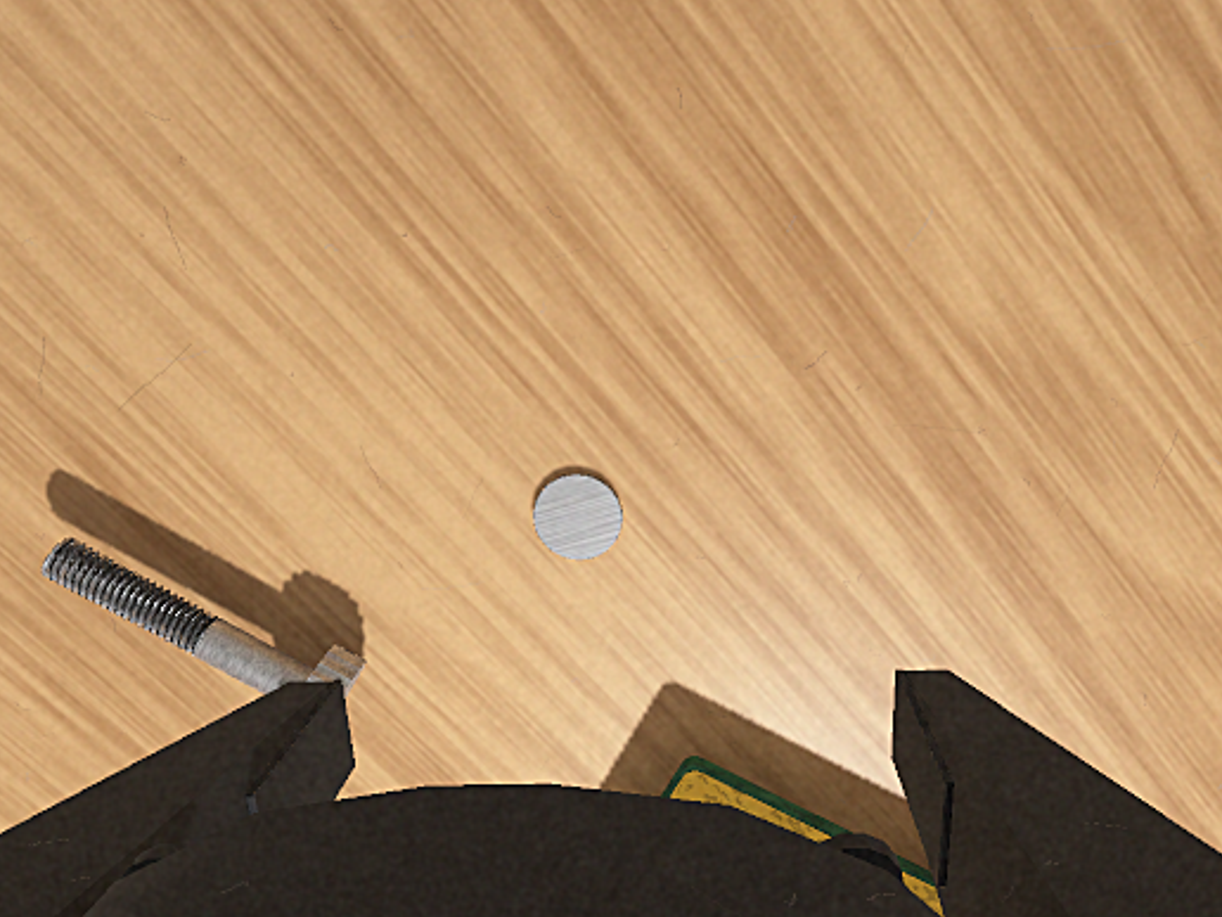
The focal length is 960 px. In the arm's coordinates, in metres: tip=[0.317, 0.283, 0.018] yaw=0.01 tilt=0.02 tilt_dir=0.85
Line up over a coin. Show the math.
Coin: pixel (579, 515)
Where the gripper would land: (650, 483)
Error right in the image ≈ -0.016 m
Error up in the image ≈ -0.007 m
Image right, in the arm's axes = (cos(yaw), sin(yaw)) = (cos(0.01), sin(0.01)) = (1.000, 0.010)
Image up, in the arm's axes = (-sin(yaw), cos(yaw)) = (-0.010, 1.000)
Move = error right × image right + error up × image up = -0.016 × (1.000, 0.010) + (-0.007) × (-0.010, 1.000) = (-0.016, -0.007) m
New position = tip + move = (0.317, 0.283) + (-0.016, -0.007) = (0.301, 0.276) m
Distance to move = √((-0.016)² + (-0.007)²) = 0.017 m
Lined up before the move (within 0.02 m)? 0.017 < 0.02, so yes
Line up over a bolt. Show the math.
Bolt: pixel (190, 621)
Where the gripper would land: (650, 483)
Error right in the image ≈ -0.098 m
Error up in the image ≈ -0.024 m
Image right, in the arm's axes = (cos(yaw), sin(yaw)) = (cos(0.01), sin(0.01)) = (1.000, 0.010)
Image up, in the arm's axes = (-sin(yaw), cos(yaw)) = (-0.010, 1.000)
Move = error right × image right + error up × image up = -0.098 × (1.000, 0.010) + (-0.024) × (-0.010, 1.000) = (-0.098, -0.025) m
New position = tip + move = (0.317, 0.283) + (-0.098, -0.025) = (0.219, 0.258) m
Distance to move = √((-0.098)² + (-0.025)²) = 0.101 m
Lined up before the move (within 0.02 m)? 0.101 ≥ 0.02, so no
